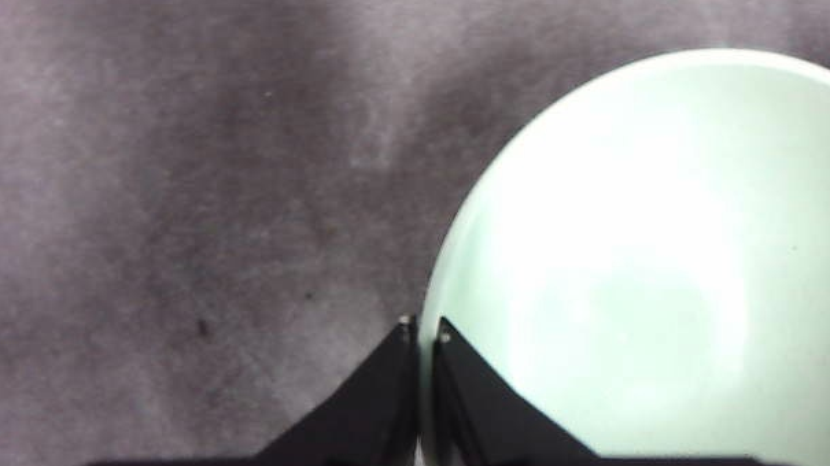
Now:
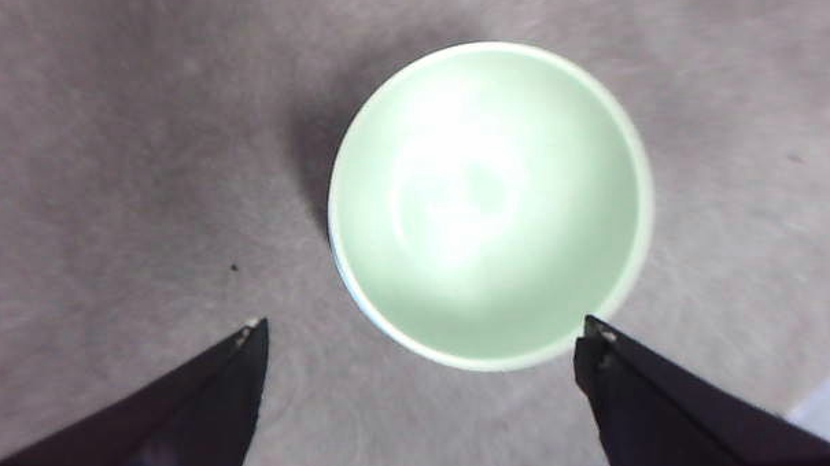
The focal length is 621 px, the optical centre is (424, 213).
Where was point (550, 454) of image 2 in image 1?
out of view
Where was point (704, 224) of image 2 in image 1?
out of view
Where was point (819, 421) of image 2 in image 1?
out of view
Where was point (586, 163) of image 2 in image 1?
out of view
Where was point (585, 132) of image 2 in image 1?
out of view
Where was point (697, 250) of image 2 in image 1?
out of view
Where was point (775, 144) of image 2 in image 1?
out of view
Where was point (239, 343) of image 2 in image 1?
on the gripper
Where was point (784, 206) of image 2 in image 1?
out of view
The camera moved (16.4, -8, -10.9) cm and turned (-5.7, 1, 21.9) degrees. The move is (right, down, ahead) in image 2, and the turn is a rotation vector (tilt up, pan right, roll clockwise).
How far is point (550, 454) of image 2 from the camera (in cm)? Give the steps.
In image 1: out of view, so can't triangulate
Depth by eye ≈ 34.4 cm
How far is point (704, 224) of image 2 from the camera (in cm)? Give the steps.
In image 1: out of view, so can't triangulate
Depth by eye ≈ 38.6 cm
